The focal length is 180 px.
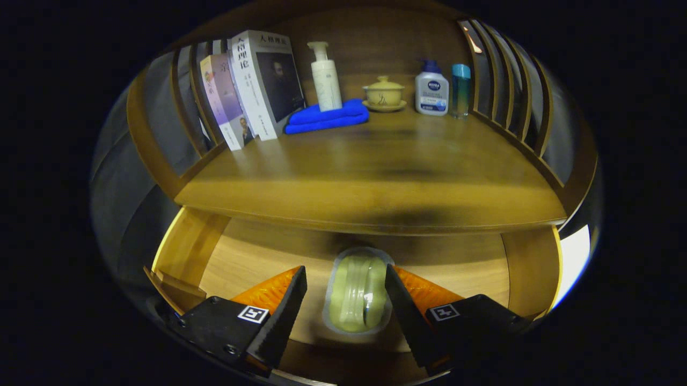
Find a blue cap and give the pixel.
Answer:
[431, 66]

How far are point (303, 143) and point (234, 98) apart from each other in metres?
0.169

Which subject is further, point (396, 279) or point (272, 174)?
point (272, 174)

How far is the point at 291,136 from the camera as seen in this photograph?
9.66 inches

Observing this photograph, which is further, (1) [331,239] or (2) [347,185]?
(1) [331,239]

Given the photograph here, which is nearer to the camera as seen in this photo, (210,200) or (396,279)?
(396,279)

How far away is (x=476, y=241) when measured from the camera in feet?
0.644

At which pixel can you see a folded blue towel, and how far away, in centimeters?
(327, 118), 24.0 centimeters

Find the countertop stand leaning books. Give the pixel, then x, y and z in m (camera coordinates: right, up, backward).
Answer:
[257,86], at (-0.131, 0.191, -0.177)

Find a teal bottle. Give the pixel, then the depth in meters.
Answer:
[461,88], 0.195 meters

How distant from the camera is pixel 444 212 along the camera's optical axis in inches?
4.46

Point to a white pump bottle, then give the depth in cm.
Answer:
(326, 78), 22.4 cm

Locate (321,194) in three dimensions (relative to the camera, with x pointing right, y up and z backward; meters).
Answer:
(-0.022, 0.005, -0.143)

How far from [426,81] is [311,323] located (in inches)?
17.43

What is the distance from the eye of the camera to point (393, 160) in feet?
0.546

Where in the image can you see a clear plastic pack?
(357, 297)

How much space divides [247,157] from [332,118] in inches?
5.66

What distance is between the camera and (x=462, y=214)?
0.109 meters

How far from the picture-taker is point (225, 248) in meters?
0.249

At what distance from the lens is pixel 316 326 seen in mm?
155

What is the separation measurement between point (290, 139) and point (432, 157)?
19.5 centimetres

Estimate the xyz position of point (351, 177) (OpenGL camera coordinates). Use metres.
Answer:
(0.003, 0.023, -0.155)

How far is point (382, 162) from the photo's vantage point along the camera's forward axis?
0.165 m
